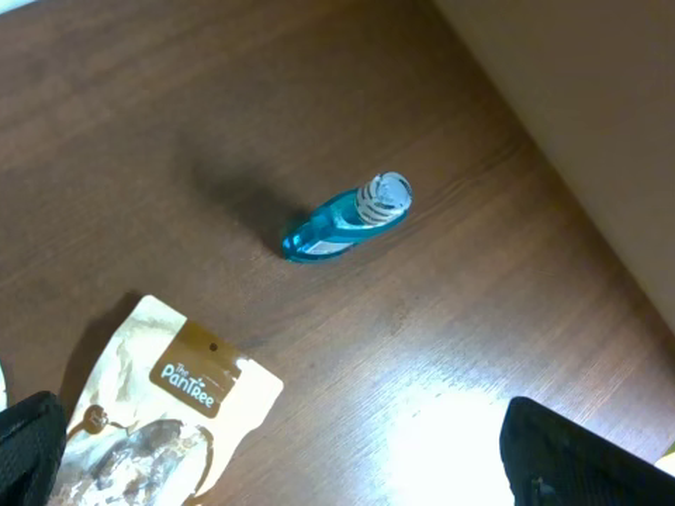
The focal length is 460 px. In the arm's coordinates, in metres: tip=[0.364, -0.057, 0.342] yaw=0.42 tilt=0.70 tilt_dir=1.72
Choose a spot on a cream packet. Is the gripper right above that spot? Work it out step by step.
Cream packet: pixel (177, 395)
Spot straight below the gripper: (202, 375)
Gap right in the picture ≈ -0.020 m
Gap up in the picture ≈ -0.017 m
Picture right, in the arm's axes = (cos(yaw), sin(yaw)) = (cos(0.42), sin(0.42)) = (0.913, 0.408)
Picture up, in the arm's axes = (-sin(yaw), cos(yaw)) = (-0.408, 0.913)
Move = gap right * picture right + gap up * picture up = -0.020 * (0.913, 0.408) + (-0.017) * (-0.408, 0.913) = (-0.011, -0.024) m
Goal = tip + move = (0.364, -0.057) + (-0.011, -0.024) = (0.353, -0.081) m
Length of the move = sqrt((-0.011)^2 + (-0.024)^2) = 0.026 m
Lined up (within 0.02 m)? 0.026 >= 0.02, so no
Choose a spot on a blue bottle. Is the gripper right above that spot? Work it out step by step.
Blue bottle: pixel (362, 212)
Spot straight below the gripper: (202, 375)
Gap right in the picture ≈ 0.103 m
Gap up in the picture ≈ 0.117 m
Picture right, in the arm's axes = (cos(yaw), sin(yaw)) = (cos(0.42), sin(0.42)) = (0.913, 0.408)
Picture up, in the arm's axes = (-sin(yaw), cos(yaw)) = (-0.408, 0.913)
Move = gap right * picture right + gap up * picture up = 0.103 * (0.913, 0.408) + 0.117 * (-0.408, 0.913) = (0.046, 0.149) m
Goal = tip + move = (0.364, -0.057) + (0.046, 0.149) = (0.410, 0.092) m
Length of the move = sqrt(0.046^2 + 0.149^2) = 0.156 m
Lined up (within 0.02 m)? 0.156 >= 0.02, so no
